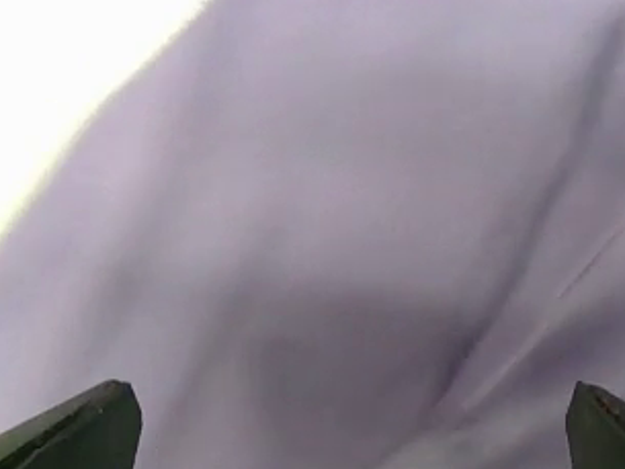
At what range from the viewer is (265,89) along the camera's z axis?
0.205 m

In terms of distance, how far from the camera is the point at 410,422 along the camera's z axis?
211mm

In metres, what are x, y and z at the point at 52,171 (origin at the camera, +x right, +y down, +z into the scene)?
(-0.066, -0.016, 0.216)

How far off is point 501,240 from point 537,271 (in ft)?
0.041

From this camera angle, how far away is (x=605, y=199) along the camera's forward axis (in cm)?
19.7

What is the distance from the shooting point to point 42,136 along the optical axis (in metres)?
0.215

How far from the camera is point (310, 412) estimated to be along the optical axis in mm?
215

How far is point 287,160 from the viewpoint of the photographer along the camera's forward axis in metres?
0.207

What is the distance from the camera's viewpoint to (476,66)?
19.7cm

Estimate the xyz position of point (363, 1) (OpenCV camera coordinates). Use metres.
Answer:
(0.013, -0.056, 0.199)

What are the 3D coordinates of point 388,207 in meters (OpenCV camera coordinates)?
(0.020, -0.006, 0.205)

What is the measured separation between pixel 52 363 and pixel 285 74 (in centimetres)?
10.0

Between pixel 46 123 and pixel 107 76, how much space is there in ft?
0.067

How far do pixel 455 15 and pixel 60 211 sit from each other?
11.2 centimetres

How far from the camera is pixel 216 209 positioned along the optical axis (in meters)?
0.211

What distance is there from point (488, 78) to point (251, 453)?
11.7 centimetres

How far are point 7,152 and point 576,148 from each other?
145 mm

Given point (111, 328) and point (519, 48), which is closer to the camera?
point (519, 48)

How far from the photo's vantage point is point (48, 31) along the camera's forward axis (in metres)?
0.211
